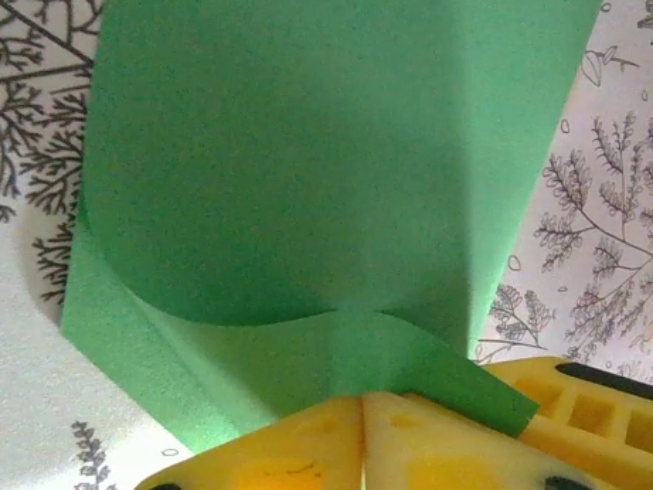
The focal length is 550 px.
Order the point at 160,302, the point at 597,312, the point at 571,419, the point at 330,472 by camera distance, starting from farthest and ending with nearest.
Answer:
the point at 597,312
the point at 571,419
the point at 160,302
the point at 330,472

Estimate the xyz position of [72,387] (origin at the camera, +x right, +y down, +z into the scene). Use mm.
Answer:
(-38, 22, 86)

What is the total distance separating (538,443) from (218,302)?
0.228 feet

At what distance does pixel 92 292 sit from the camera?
8.3 cm

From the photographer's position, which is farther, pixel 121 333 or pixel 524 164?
pixel 524 164

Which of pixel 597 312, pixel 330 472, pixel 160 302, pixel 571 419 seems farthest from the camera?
pixel 597 312

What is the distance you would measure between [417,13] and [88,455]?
0.306ft

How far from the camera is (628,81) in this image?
14.4 cm

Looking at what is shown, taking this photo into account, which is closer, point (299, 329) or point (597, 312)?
point (299, 329)

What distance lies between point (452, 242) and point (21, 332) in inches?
3.34

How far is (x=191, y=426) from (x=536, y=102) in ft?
0.331

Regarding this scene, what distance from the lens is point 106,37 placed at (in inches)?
2.83

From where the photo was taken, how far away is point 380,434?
7.6cm

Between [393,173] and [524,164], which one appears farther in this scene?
[524,164]

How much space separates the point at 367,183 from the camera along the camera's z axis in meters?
0.104

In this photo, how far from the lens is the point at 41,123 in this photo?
7.1 cm

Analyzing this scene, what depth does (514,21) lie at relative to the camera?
0.111 m

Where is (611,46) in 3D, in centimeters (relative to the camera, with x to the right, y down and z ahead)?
(7.3, -5.1, 13.5)

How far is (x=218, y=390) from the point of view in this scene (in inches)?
3.95

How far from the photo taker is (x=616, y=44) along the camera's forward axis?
0.136 meters

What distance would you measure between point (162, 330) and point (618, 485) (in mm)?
88

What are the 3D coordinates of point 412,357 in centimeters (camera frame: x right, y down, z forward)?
(1.8, 2.4, 11.8)
